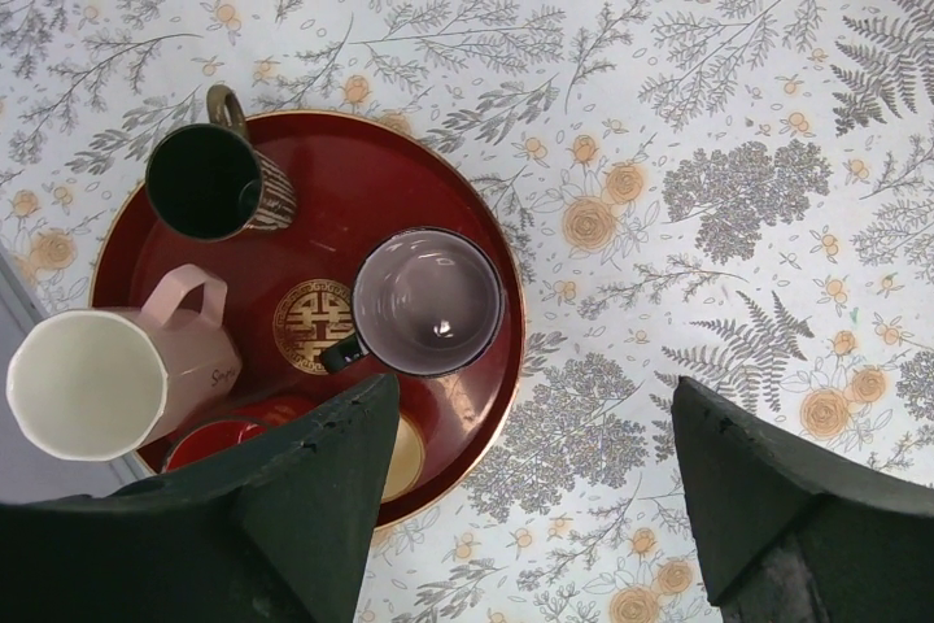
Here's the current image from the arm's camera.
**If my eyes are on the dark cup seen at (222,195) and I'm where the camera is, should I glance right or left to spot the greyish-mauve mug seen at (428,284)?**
right

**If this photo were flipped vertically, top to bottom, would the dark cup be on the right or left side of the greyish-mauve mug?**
left

